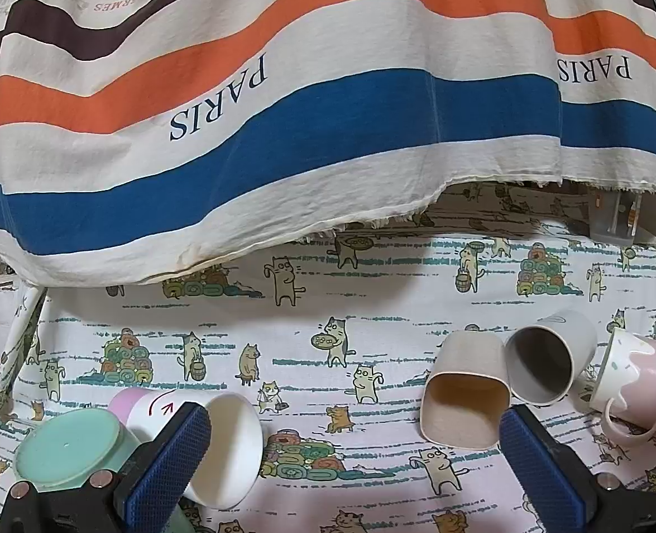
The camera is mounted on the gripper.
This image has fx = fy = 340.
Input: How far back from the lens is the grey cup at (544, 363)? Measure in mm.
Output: 316 millimeters
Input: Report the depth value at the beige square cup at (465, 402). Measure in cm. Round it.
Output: 28 centimeters
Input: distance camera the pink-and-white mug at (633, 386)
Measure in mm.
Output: 189 millimeters
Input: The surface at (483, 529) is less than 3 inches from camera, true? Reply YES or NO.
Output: NO
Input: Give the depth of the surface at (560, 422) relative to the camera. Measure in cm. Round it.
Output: 24 centimeters
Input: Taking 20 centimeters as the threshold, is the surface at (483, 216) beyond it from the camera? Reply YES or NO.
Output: YES
